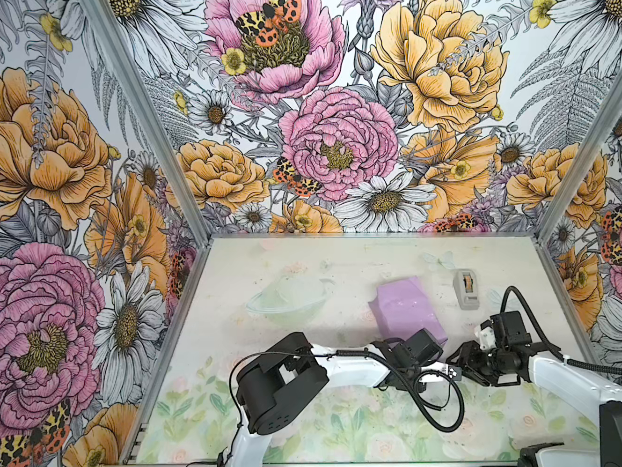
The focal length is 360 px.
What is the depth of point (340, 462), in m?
0.790
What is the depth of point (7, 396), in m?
0.573
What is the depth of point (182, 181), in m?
1.093
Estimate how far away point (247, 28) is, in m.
0.813
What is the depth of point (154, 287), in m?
0.987
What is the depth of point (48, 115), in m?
0.650
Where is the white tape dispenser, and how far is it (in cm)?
(464, 282), 106.1 cm
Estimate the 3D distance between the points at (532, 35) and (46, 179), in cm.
105.5
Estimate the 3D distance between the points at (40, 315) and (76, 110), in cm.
41.2
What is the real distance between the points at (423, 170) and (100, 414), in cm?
103.7
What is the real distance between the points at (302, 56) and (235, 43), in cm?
15.6
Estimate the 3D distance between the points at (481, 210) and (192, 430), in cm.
106.6
